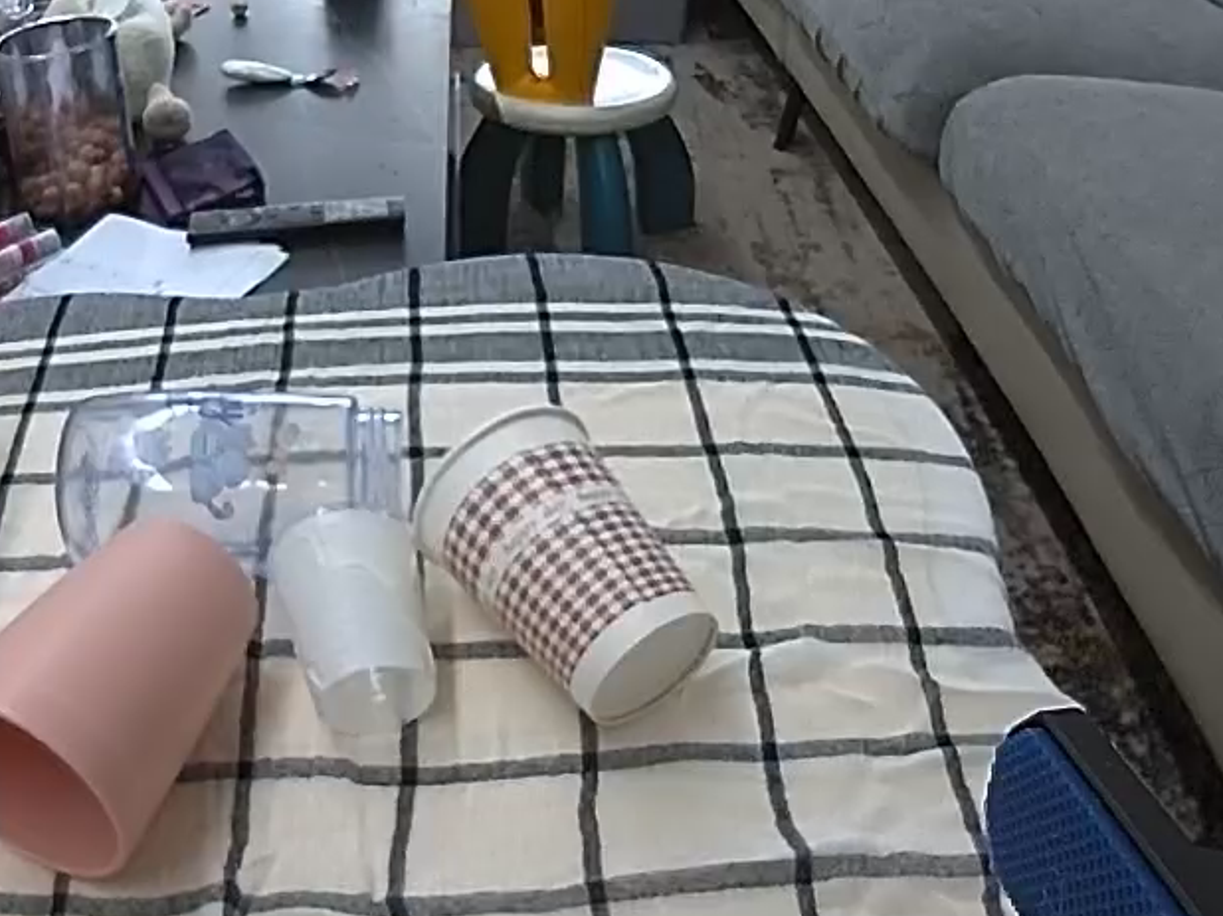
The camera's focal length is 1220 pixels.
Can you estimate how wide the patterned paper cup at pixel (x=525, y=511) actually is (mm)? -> 55 millimeters
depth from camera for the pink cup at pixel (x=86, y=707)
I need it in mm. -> 320 millimeters
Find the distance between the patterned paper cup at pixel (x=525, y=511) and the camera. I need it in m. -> 0.388 meters
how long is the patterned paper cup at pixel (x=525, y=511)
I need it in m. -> 0.105 meters
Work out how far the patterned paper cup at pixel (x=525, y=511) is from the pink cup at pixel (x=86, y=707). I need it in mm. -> 150 millimeters
